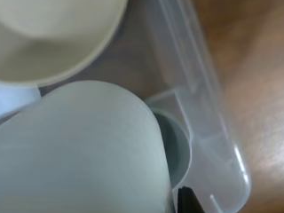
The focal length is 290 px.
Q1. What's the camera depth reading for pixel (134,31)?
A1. Approx. 33.0 centimetres

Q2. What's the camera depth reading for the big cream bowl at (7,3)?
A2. Approx. 30.5 centimetres

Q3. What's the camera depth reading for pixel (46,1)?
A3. Approx. 30.4 centimetres

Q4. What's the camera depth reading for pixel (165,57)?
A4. Approx. 33.6 centimetres

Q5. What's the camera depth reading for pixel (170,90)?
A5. Approx. 34.2 centimetres

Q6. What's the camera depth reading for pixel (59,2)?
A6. Approx. 30.2 centimetres

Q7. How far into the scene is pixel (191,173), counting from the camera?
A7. Approx. 36.0 centimetres

